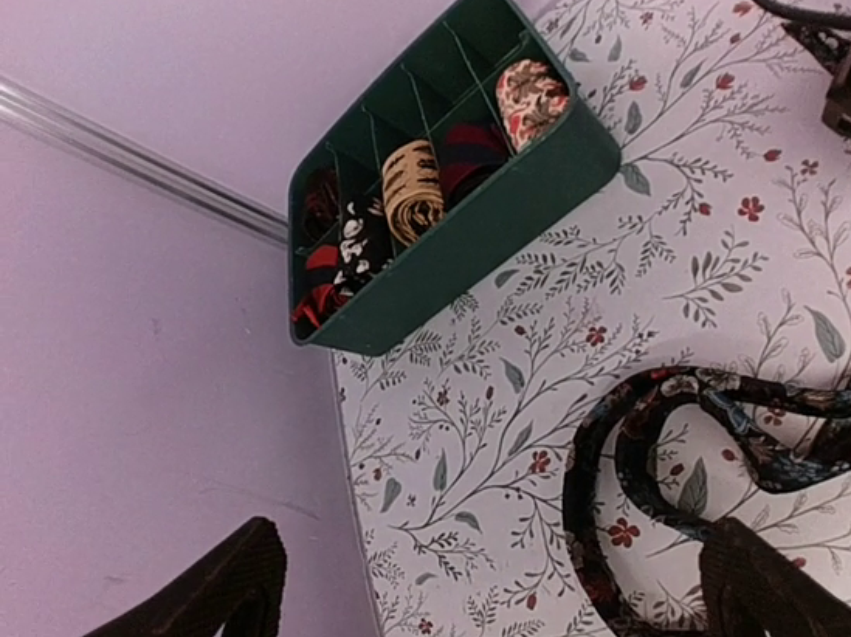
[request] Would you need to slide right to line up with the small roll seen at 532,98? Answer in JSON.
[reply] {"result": true}
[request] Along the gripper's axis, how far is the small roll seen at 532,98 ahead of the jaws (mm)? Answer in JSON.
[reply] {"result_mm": 290}
